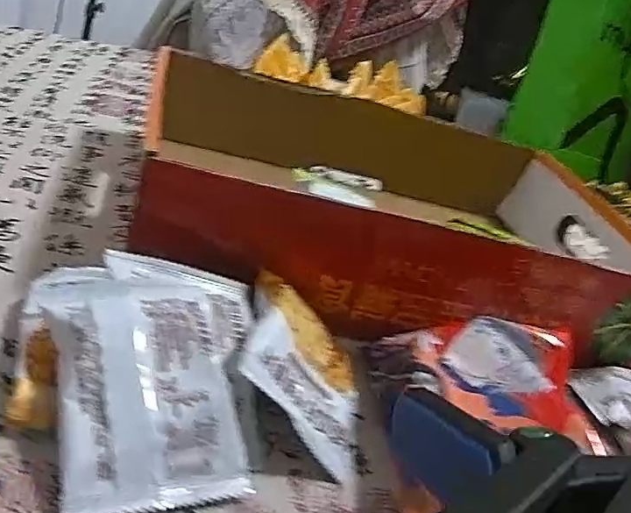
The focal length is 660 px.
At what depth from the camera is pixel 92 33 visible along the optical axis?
5.669ft

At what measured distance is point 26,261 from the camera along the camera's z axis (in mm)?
290

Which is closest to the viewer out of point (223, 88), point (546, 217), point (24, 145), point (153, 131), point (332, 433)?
point (332, 433)

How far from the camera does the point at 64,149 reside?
0.418 meters

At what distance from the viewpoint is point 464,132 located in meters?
0.525

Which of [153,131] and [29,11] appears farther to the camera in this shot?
[29,11]

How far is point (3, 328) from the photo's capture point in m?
0.243

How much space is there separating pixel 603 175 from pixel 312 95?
0.484m

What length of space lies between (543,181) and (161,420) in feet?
1.396

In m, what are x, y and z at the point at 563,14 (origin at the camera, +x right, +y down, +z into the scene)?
(0.310, -0.281, 0.713)

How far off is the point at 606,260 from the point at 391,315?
211 mm

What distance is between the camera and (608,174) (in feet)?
2.599

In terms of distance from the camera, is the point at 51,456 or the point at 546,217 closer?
the point at 51,456

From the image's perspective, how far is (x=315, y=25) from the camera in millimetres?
1204

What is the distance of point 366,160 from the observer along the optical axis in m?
0.523

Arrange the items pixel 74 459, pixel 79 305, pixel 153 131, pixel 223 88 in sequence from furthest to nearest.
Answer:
pixel 223 88 > pixel 153 131 > pixel 79 305 > pixel 74 459

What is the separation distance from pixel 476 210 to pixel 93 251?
1.169ft

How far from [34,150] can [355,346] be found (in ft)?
0.818

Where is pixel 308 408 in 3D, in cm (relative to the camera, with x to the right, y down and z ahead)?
(-0.2, 5.5, 23.6)

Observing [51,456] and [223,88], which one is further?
[223,88]

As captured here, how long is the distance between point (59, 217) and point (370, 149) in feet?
0.874

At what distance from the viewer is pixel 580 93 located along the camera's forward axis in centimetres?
70.2

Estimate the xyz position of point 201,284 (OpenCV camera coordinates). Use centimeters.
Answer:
(-4.4, 1.1, 25.3)
